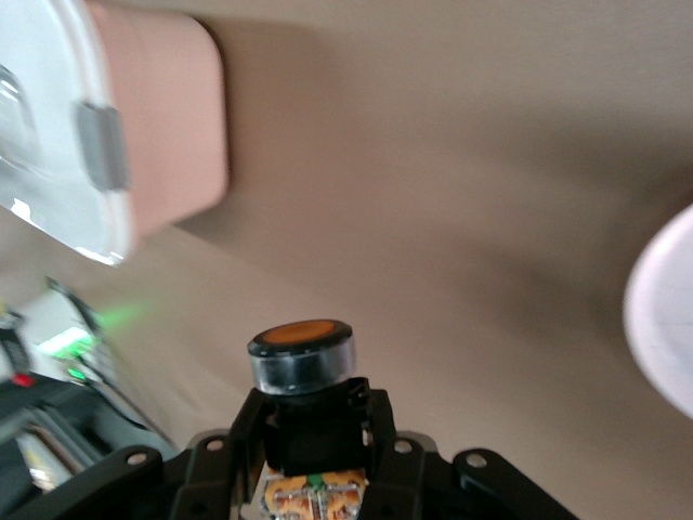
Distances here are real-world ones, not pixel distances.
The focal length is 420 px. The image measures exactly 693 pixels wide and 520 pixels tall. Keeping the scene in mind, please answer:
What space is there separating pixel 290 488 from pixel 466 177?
25.4 centimetres

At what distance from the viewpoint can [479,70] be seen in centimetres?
28.6

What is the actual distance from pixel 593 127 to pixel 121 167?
0.342 m

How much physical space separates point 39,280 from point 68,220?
2.469ft

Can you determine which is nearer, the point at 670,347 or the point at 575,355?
the point at 670,347

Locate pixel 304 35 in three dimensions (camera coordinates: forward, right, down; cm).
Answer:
(35.2, -3.8, -19.1)

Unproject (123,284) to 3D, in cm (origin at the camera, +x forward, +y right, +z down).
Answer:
(72.7, -39.3, 4.0)

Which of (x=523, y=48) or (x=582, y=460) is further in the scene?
(x=582, y=460)

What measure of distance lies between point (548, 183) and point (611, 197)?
3.9cm

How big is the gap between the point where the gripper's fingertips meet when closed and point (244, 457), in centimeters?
4.7

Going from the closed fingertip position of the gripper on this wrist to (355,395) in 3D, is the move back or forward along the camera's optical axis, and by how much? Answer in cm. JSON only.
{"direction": "back", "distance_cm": 2.4}

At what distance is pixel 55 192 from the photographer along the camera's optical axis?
388 millimetres

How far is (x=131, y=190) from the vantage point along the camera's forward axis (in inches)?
13.75

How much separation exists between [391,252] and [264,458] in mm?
257

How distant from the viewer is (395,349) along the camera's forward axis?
420mm

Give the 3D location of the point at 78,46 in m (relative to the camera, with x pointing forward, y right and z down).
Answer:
(0.289, -0.188, -0.150)

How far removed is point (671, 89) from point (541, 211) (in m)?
0.098

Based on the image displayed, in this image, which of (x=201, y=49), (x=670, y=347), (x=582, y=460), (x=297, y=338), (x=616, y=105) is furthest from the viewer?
(x=201, y=49)

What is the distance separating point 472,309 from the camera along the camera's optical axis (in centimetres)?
35.4

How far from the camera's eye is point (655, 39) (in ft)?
0.754

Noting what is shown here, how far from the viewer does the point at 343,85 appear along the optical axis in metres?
0.348

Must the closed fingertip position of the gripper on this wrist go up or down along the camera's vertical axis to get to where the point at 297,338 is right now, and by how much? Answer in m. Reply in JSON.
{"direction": "up", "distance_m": 0.035}

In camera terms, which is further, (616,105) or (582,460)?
(582,460)

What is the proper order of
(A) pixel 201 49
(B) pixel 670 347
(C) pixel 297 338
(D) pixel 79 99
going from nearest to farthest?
(C) pixel 297 338, (B) pixel 670 347, (D) pixel 79 99, (A) pixel 201 49

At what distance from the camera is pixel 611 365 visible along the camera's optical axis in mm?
305

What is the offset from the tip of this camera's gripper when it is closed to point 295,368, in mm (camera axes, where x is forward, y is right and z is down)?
(-37, -6, -27)

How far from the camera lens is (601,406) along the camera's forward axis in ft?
1.051
